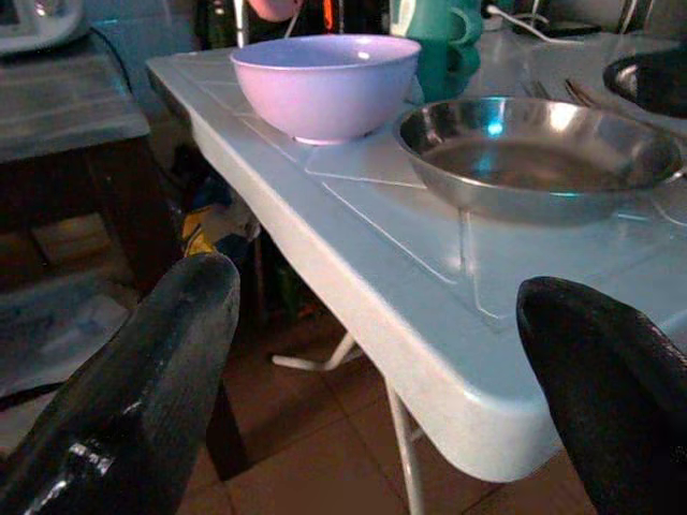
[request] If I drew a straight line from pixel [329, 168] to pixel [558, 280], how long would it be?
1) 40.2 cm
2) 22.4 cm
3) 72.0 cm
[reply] 2)
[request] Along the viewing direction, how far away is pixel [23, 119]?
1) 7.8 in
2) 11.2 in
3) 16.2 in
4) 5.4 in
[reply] 3)
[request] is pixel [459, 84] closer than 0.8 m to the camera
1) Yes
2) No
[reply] 1)
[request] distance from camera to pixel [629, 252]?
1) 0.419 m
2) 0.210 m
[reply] 2)
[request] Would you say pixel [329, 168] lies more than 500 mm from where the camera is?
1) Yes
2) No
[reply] 2)
